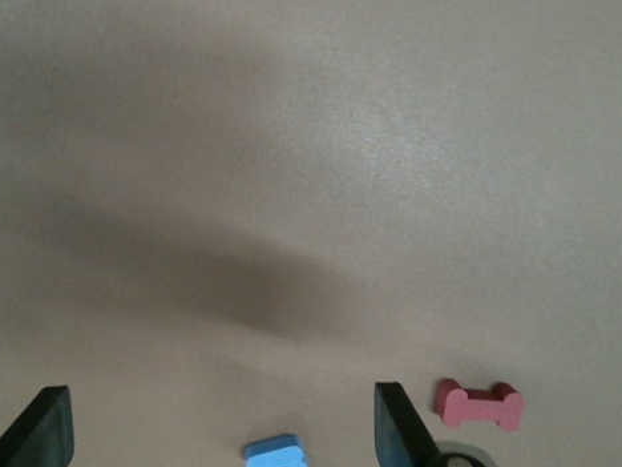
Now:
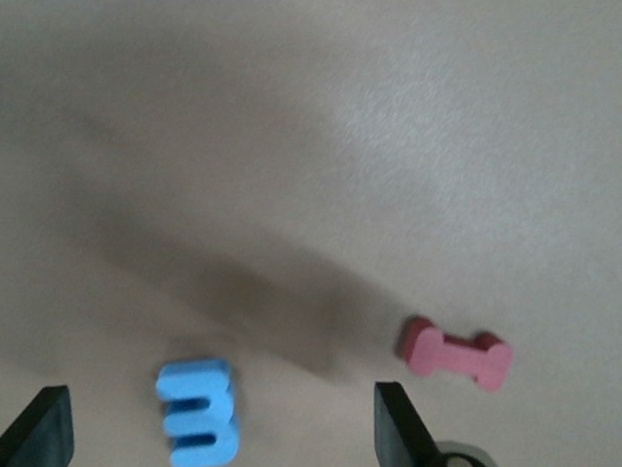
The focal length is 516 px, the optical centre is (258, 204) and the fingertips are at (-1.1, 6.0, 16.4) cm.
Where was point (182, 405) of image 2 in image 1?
out of view
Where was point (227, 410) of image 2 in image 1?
out of view
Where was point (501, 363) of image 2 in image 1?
[516, 408]
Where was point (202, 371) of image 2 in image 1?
[280, 447]
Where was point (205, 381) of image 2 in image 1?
[283, 455]
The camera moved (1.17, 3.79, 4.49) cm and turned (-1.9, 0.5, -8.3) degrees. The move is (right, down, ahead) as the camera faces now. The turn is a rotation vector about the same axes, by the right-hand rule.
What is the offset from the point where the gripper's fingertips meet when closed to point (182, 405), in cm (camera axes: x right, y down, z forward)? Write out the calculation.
In image 1: out of view, so can't triangulate
Depth ≈ 17.2 cm
Right of the camera = (x - centre x) × depth / focal length = (182 - 258) × 17.2 / 516 = -2.5 cm
Down from the camera = (y - centre y) × depth / focal length = (405 - 204) × 17.2 / 516 = 6.7 cm
Offset = (right, down, depth) - fingertips = (-2.5, 6.7, 17.2) - (-1.1, 6.0, 16.4) = (-1.4, 0.7, 0.8) cm
Between the fingers? maybe
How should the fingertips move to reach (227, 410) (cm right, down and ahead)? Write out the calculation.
In image 1: out of view, so can't triangulate
Depth ≈ 16.8 cm
Right of the camera = (x - centre x) × depth / focal length = (227 - 258) × 16.8 / 516 = -1.0 cm
Down from the camera = (y - centre y) × depth / focal length = (410 - 204) × 16.8 / 516 = 6.7 cm
Offset = (right, down, depth) - fingertips = (-1.0, 6.7, 16.8) - (-1.1, 6.0, 16.4) = (0.1, 0.7, 0.4) cm
Between the fingers? yes
